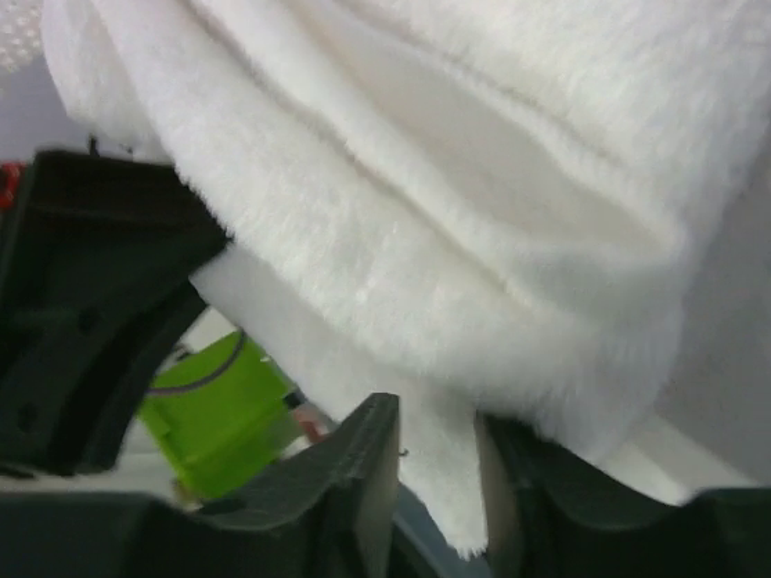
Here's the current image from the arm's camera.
<question>How far must the end effector move forward until its tips are level with the towel at <468, 194> in millimeters?</question>
<answer>roughly 15 millimeters</answer>
<question>With a tolerance of 44 millimeters, is the gripper pointed at the towel at <468, 194>?</question>
<answer>no</answer>
